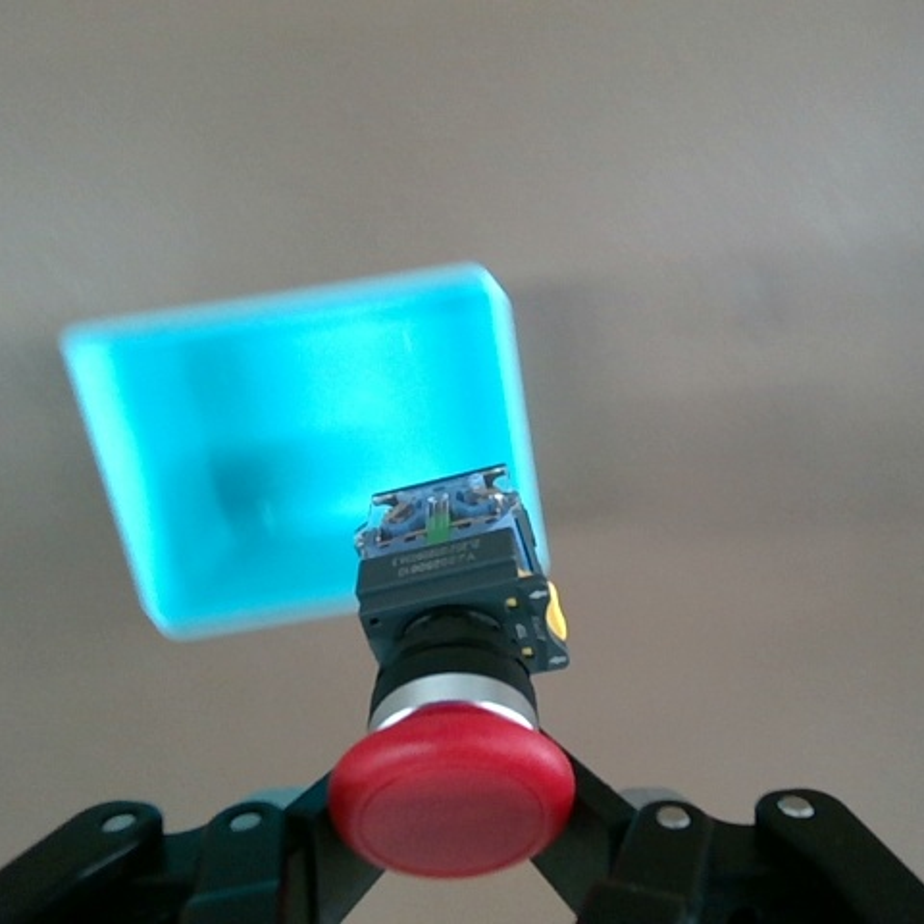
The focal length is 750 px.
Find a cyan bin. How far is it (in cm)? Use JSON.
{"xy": [280, 441], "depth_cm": 32.4}
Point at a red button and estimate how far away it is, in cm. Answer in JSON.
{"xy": [453, 788], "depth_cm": 11.1}
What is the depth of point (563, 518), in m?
0.343
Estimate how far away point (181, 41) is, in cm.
27.9
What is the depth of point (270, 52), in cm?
28.2
